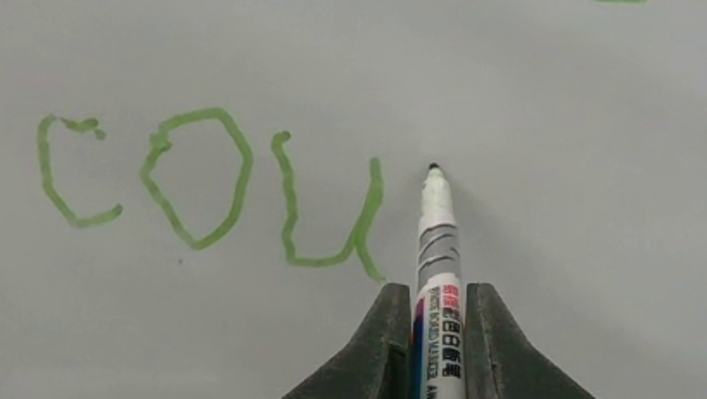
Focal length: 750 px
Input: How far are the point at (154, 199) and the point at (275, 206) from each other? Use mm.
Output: 35 mm
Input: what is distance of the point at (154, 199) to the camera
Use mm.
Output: 227 mm
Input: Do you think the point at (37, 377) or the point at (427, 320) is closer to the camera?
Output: the point at (427, 320)
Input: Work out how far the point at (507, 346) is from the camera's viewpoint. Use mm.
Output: 104 mm
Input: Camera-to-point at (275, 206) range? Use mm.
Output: 226 mm
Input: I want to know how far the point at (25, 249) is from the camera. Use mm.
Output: 237 mm
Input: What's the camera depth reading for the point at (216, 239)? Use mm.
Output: 232 mm
